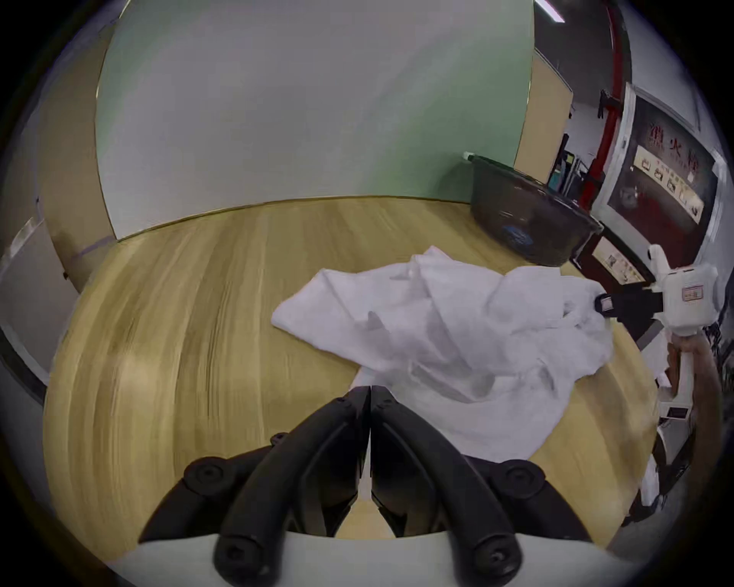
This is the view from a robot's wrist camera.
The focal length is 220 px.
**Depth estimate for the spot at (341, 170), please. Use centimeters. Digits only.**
41.4

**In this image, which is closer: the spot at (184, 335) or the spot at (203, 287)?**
spot at (184, 335)

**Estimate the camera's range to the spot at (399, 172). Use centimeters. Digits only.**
45.6

